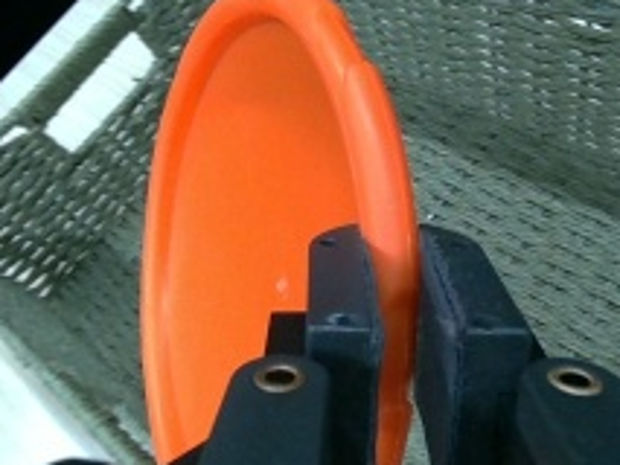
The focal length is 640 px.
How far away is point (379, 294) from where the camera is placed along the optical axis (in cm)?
9.3

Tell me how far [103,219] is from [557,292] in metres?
0.287

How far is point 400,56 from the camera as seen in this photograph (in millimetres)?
386

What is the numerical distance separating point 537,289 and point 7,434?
33.1 cm

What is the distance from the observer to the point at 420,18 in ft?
1.118

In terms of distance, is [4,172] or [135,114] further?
[135,114]

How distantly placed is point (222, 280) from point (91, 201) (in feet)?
0.721

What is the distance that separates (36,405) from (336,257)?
37.1 cm

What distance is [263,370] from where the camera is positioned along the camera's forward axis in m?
0.072

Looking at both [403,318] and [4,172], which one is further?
[4,172]

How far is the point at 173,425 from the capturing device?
9.19 inches

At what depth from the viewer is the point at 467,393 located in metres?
0.074

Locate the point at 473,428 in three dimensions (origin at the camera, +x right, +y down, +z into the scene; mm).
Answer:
(19, 23, 75)

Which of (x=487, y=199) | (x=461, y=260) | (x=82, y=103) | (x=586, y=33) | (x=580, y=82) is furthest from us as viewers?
(x=82, y=103)

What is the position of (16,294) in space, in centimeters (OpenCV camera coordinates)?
(-16.8, 3.6, 36.5)

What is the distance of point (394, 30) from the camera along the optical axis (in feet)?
1.208

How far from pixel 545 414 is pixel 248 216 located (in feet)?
0.516

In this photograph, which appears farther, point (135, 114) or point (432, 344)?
point (135, 114)

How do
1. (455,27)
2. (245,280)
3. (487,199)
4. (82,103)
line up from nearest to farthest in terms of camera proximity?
(245,280) → (455,27) → (487,199) → (82,103)

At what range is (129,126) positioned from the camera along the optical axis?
405mm

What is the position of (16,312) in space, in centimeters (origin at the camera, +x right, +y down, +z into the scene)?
(-14.9, 4.1, 32.4)

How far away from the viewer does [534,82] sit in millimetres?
323
